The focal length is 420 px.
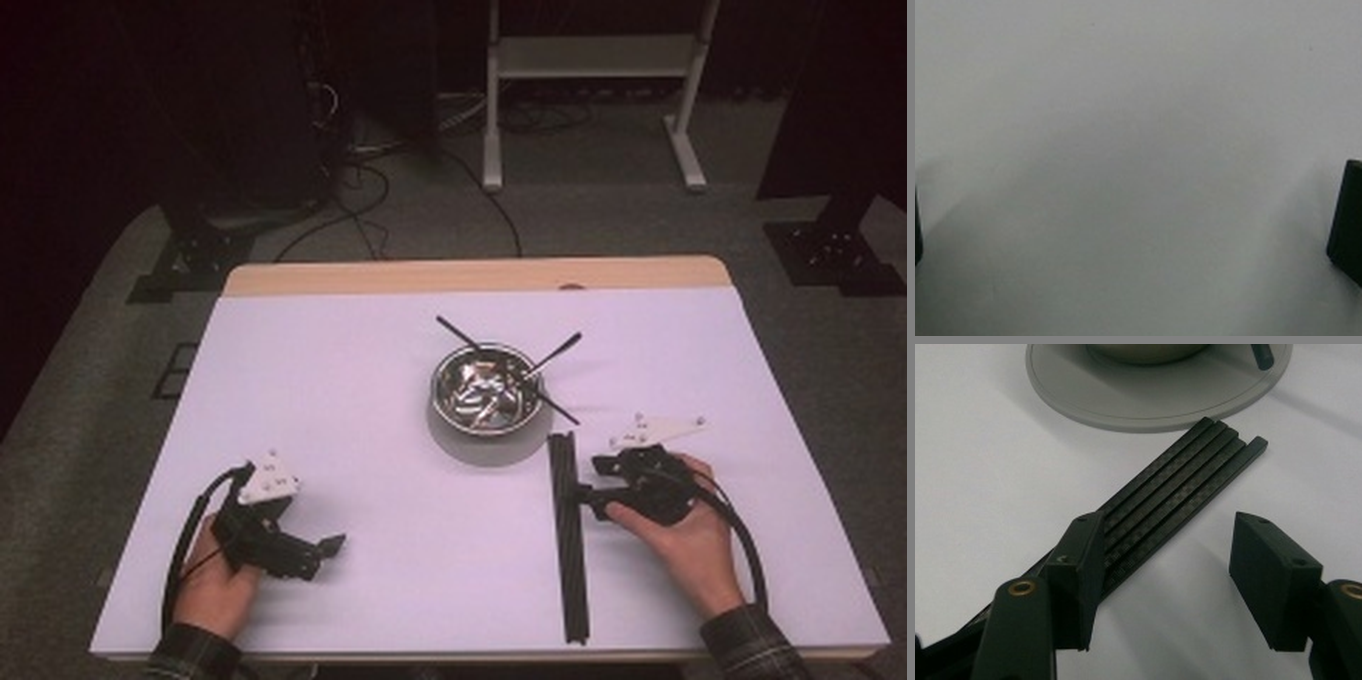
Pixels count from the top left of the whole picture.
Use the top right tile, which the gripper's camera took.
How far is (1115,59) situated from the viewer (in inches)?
4.76

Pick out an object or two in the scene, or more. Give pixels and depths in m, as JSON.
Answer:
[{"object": "bare white tabletop", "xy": [1093, 57], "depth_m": 0.120}]

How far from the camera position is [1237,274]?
0.100 metres

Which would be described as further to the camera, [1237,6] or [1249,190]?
[1237,6]

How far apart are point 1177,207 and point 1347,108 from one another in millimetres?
56

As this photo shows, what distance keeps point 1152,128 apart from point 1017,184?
38 millimetres

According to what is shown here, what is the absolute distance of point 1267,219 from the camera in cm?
10.6

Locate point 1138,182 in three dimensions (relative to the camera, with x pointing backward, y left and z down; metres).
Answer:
(-0.106, 0.000, 0.004)

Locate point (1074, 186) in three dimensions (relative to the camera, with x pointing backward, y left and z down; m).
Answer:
(-0.104, 0.016, 0.005)

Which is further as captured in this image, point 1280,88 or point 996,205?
point 1280,88

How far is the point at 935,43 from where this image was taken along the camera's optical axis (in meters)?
0.118

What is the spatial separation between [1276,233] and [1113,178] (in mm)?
41

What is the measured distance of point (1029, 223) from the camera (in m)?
0.099

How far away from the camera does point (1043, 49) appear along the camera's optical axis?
120 mm

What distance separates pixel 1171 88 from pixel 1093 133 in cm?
2.6

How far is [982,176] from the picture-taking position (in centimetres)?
10.2

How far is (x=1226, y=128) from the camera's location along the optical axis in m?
0.115
